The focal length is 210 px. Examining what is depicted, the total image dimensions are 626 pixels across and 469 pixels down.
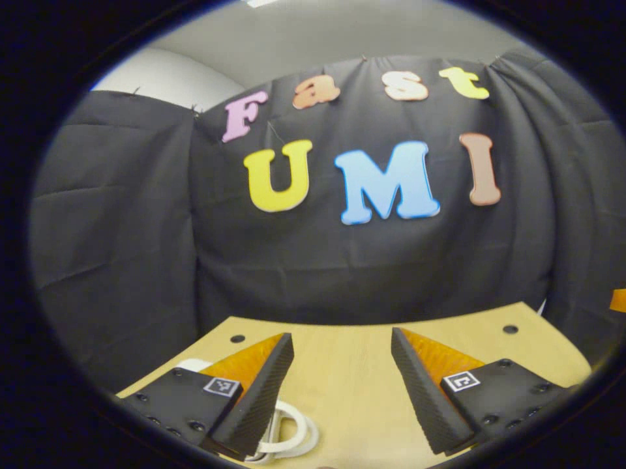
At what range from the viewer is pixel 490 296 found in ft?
2.21

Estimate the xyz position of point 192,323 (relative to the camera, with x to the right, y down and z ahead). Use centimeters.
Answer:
(-86.2, 68.0, 114.9)

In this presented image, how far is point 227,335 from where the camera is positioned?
697mm

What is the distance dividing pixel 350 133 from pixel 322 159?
189 mm

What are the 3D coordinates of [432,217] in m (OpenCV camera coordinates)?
(0.483, -0.080, 0.746)

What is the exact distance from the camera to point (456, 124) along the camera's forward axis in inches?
25.69

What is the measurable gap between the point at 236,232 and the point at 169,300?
679 millimetres

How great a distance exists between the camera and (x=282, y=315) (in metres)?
0.99

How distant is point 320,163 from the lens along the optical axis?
898 mm

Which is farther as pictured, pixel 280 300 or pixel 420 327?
pixel 280 300

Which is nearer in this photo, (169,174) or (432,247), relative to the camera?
(432,247)

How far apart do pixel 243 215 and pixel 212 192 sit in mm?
305

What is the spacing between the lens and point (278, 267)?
99.9 centimetres

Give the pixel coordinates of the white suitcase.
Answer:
(286, 436)

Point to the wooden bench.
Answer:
(345, 358)

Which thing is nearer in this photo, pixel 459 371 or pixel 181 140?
pixel 459 371

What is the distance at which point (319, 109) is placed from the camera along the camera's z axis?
0.87 metres

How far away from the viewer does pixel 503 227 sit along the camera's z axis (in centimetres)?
64.8

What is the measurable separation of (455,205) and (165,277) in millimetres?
1586
